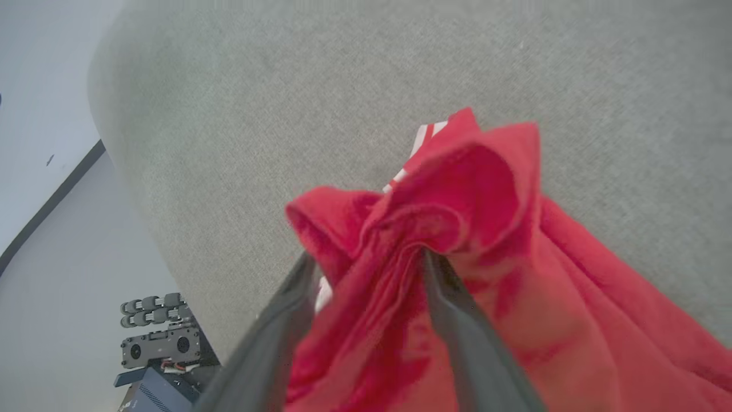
Determine whether point x=595, y=19 is located at a distance greater than 300 mm from the camera.
=> nope
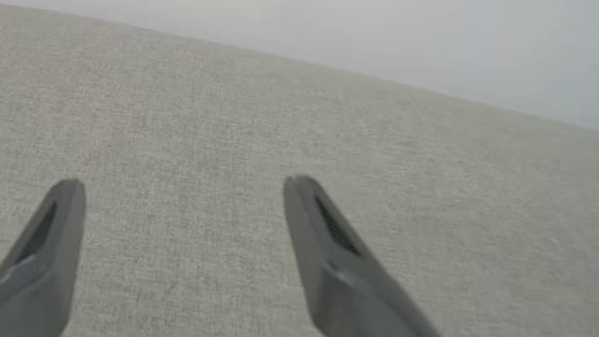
Determine whether point x=30, y=63 is located at a distance greater than 200 mm from the camera.
=> yep
